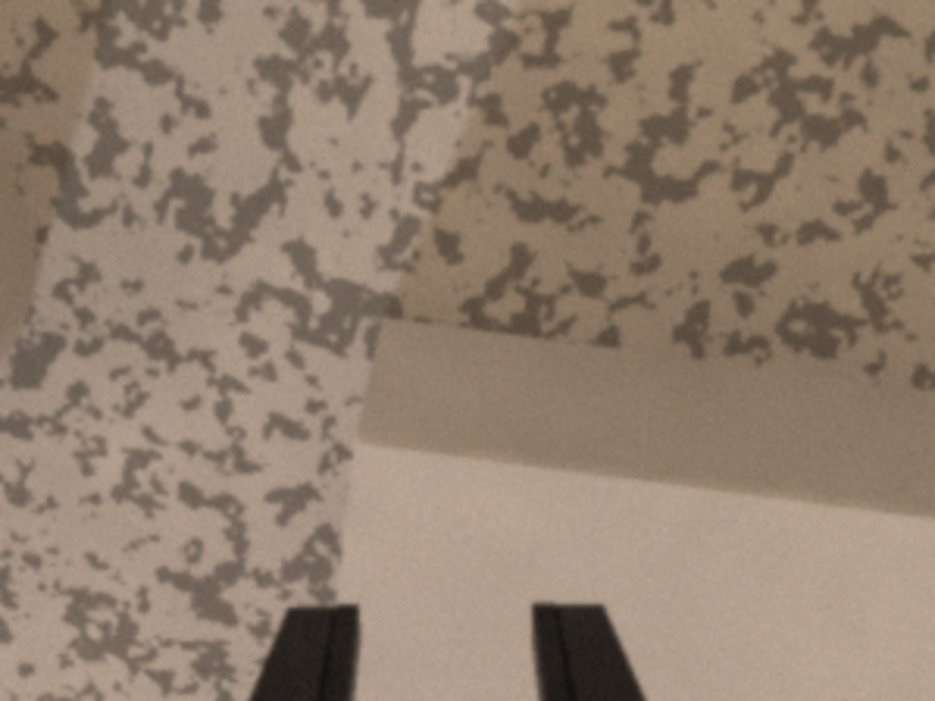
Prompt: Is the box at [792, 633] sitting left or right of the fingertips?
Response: Right, as far as I can tell.

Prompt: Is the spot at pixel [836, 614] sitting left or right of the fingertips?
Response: Right, as far as I can tell.

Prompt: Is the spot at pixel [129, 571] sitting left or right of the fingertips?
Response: Left, as far as I can tell.

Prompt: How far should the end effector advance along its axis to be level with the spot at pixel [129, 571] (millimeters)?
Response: About 64 millimeters.

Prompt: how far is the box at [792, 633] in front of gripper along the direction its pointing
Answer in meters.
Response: 0.019 meters.

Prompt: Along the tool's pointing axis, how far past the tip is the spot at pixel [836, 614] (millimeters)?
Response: Approx. 19 millimeters.

